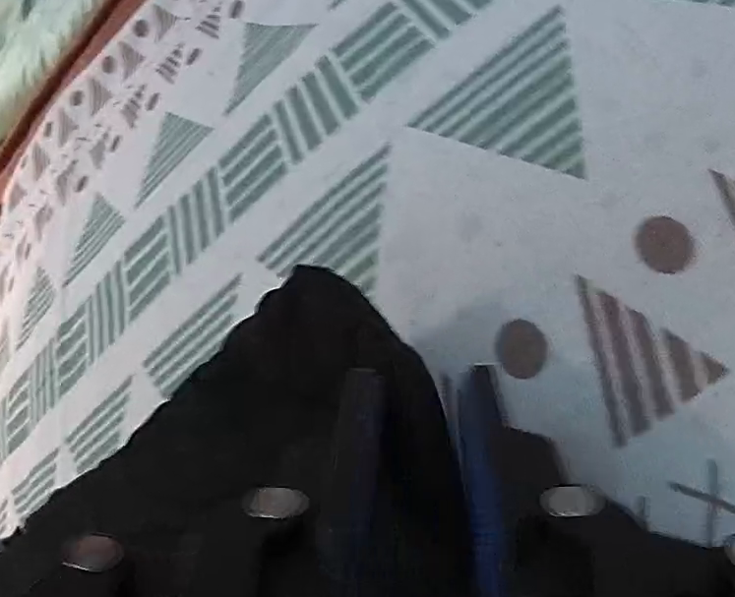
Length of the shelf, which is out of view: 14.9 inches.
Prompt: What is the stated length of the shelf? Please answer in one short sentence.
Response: The shelf is 14.9 inches long.

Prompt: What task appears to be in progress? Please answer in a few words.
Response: Apparently handling a dark cloth

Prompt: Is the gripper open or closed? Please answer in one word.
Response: Open

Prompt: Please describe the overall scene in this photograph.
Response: A pale fabric printed with green and brown striped triangles, bands and brown dots covers most of the view. A dark, pointed piece of what appears to be cloth lies on it near the gripper at the bottom of the image. A fluffy, light-coloured material is visible in the upper left corner.

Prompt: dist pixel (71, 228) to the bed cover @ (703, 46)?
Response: Around 407 mm

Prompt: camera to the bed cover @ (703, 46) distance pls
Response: Around 147 mm

